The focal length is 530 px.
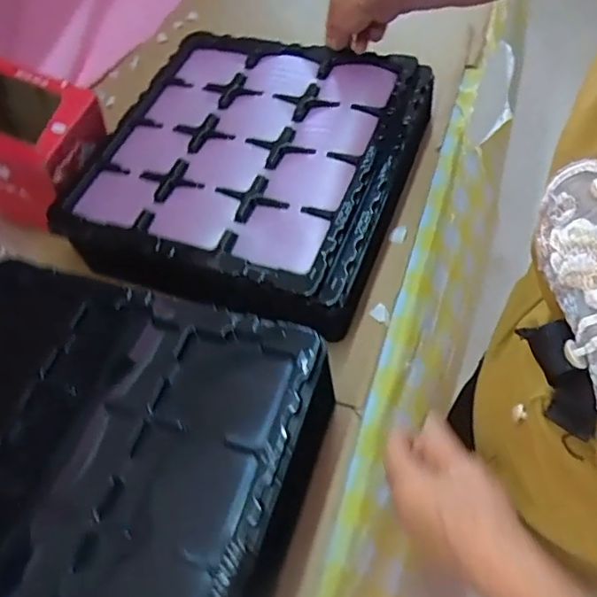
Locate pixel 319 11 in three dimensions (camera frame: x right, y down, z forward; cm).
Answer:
(4.6, -62.8, 116.7)

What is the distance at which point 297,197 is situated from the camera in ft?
1.91

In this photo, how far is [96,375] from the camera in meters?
0.45

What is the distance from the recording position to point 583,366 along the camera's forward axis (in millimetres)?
214

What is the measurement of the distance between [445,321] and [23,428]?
0.45 m

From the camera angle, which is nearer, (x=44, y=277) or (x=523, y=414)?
(x=523, y=414)

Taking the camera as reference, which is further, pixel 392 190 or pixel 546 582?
pixel 392 190

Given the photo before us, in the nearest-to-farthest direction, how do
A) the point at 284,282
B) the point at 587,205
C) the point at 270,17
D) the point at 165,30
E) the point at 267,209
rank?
the point at 587,205 < the point at 284,282 < the point at 267,209 < the point at 165,30 < the point at 270,17

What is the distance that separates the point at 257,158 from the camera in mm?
618

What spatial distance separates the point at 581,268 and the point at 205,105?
1.901 ft

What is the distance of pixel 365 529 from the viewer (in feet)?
1.57

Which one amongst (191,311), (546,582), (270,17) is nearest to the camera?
(546,582)

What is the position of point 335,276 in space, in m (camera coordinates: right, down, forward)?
(0.036, -0.021, 0.527)

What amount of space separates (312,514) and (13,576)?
9.57 inches

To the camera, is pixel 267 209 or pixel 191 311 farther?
pixel 267 209

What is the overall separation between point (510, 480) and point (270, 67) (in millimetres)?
575

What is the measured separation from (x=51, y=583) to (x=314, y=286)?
12.20 inches

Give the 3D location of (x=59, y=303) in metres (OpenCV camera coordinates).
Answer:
(-0.225, 0.005, 0.504)

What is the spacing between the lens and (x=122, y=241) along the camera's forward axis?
589 mm

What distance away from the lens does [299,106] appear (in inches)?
25.65

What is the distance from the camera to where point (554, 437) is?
0.952 ft

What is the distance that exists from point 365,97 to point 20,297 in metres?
0.44

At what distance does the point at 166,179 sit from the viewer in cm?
61.4
